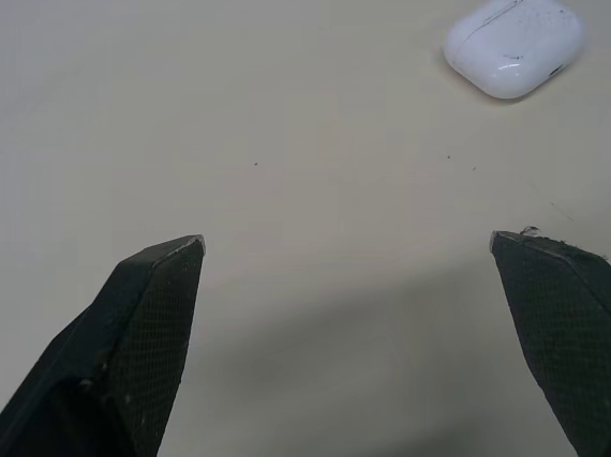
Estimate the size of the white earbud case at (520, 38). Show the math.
Actual size ≈ 4.9 cm
Opposite edges: (465, 77), (566, 6)
Size in the image = √((566 - 465)² + (77 - 6)²) = 123 px
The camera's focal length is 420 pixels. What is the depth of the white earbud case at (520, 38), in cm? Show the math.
Depth = focal length · actual size / size in the image = 420 · 4.9 / 123 = 16.7 cm
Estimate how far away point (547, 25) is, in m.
0.163
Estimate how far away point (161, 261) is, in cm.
7.5
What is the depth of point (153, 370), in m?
0.068
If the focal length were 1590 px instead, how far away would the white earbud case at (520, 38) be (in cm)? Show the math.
Depth = focal length · actual size / size in the image = 1590 · 4.9 / 123 = 63.3 cm
